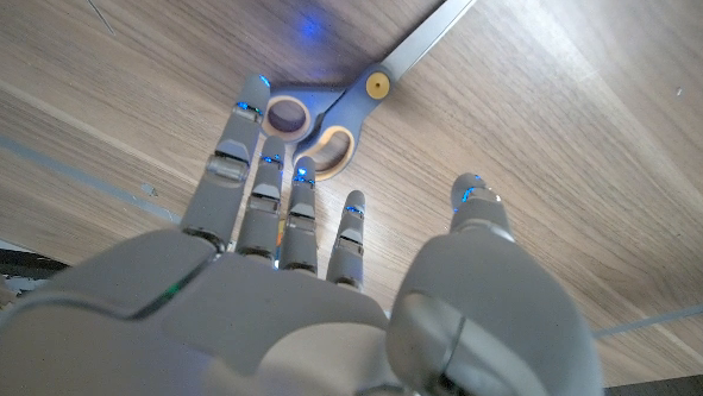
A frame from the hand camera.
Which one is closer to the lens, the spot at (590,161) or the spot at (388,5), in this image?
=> spot at (388,5)
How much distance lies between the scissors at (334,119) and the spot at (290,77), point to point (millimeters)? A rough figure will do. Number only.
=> 44
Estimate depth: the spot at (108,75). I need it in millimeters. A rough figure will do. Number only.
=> 227
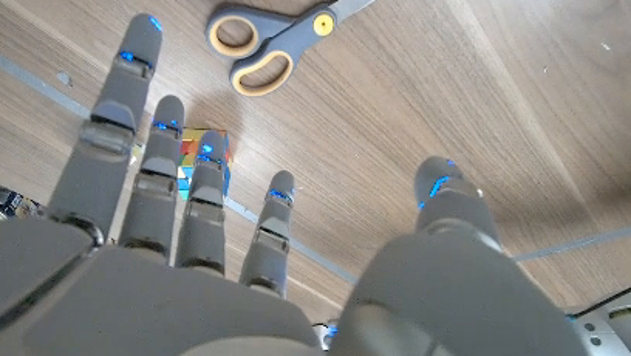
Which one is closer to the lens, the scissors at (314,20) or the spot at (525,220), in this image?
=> scissors at (314,20)
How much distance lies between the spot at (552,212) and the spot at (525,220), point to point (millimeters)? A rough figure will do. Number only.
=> 33
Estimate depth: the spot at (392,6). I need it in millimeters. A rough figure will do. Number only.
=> 299
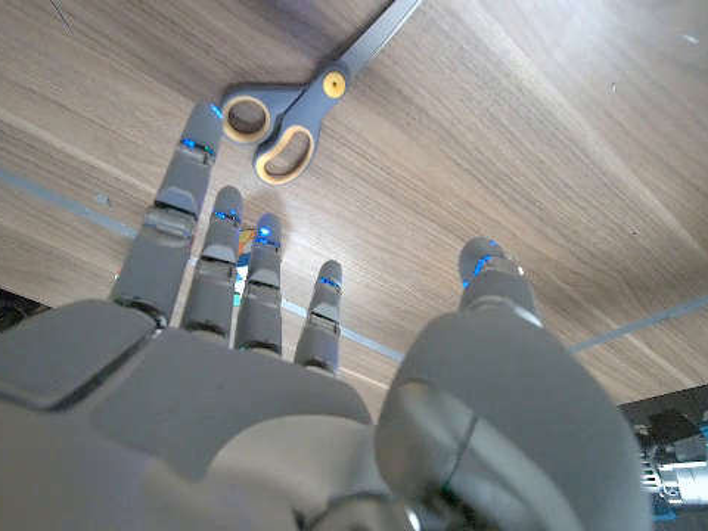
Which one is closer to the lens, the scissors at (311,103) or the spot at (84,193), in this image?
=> scissors at (311,103)
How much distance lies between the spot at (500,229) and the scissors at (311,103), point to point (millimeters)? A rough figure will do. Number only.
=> 227
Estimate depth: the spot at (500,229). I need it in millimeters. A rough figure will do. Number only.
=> 359
